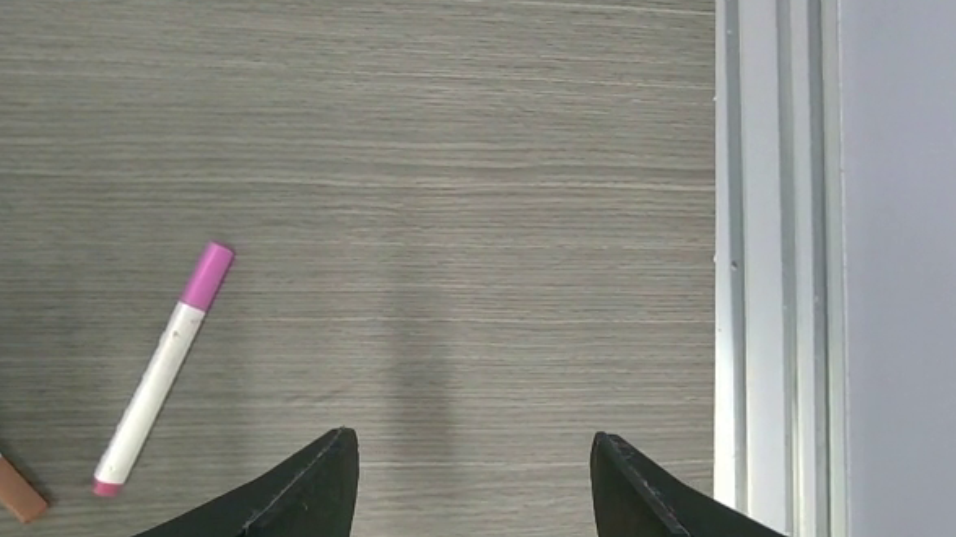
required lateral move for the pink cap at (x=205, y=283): Left
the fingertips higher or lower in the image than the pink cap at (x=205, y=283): Lower
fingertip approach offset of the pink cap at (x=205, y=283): 127 millimetres
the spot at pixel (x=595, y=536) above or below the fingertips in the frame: Below
